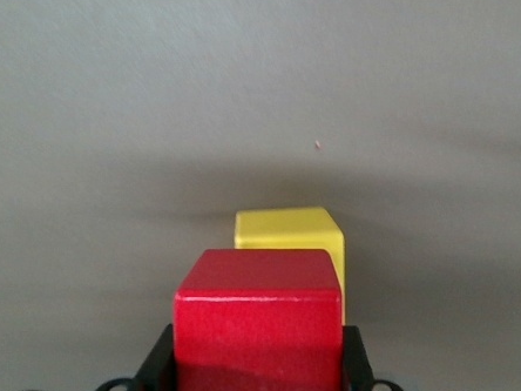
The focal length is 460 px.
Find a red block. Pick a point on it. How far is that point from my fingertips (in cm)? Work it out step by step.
Where the fingertips would meet: pixel (261, 349), depth ≈ 16.4 cm
Red block: pixel (256, 310), depth ≈ 13.6 cm
Ahead = object depth - fingertip depth = 13.6 - 16.4 = -2.8 cm
Right of the fingertips ≈ 0.0 cm
Down from the fingertips ≈ -2.2 cm
Distance = √(ahead² + right² + down²) = √((-2.8)² + 0.0² + (-2.2)²) = 3.6 cm
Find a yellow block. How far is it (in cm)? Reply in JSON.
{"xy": [284, 228], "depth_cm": 21.6}
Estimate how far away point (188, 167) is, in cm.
24.4
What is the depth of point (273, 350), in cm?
13.7
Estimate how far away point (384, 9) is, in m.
0.239
